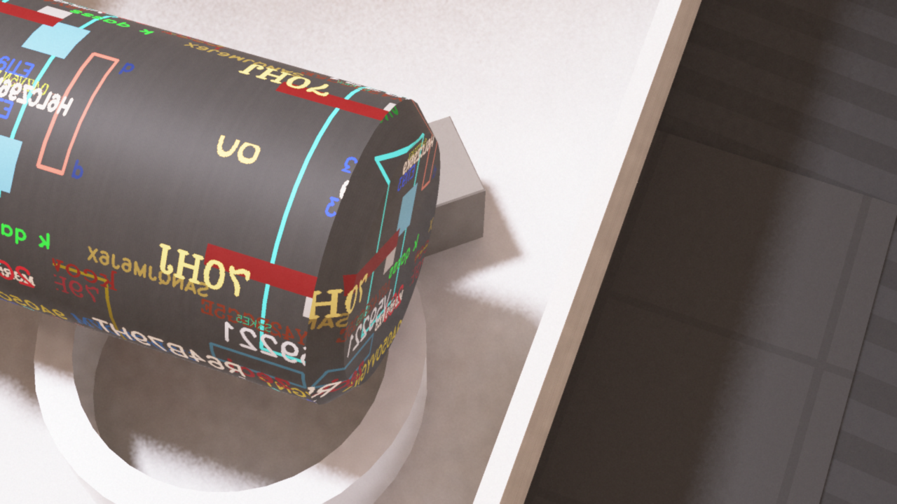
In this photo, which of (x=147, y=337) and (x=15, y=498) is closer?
(x=147, y=337)

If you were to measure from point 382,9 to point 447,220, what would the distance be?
8.5 centimetres

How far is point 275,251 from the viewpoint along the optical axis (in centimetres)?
28.5

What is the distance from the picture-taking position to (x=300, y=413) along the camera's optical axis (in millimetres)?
365

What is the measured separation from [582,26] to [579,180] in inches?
2.08

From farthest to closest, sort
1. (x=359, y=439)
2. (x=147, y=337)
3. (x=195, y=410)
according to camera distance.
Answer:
(x=195, y=410), (x=359, y=439), (x=147, y=337)

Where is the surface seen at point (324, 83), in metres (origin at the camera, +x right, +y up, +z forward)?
(-0.026, 0.036, 0.306)

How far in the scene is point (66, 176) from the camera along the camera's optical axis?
29.4 cm

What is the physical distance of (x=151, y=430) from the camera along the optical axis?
0.363 meters

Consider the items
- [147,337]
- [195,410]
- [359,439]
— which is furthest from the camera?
[195,410]

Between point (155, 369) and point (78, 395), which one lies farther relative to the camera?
point (155, 369)

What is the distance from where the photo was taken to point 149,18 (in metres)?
0.424

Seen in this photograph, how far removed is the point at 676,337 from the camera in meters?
0.379

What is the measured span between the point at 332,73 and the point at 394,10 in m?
0.028

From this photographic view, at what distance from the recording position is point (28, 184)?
0.296 metres

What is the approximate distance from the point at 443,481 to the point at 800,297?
109mm

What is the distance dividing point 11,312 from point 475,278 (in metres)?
0.122

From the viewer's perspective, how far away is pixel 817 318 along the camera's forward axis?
38.2cm

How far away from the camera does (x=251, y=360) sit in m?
0.299

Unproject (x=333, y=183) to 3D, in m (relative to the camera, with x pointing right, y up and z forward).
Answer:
(-0.023, 0.014, 0.285)

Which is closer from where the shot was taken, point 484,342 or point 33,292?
point 33,292

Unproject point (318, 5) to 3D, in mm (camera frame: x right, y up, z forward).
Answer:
(-38, 73, 426)

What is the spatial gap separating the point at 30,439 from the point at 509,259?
13.1 centimetres
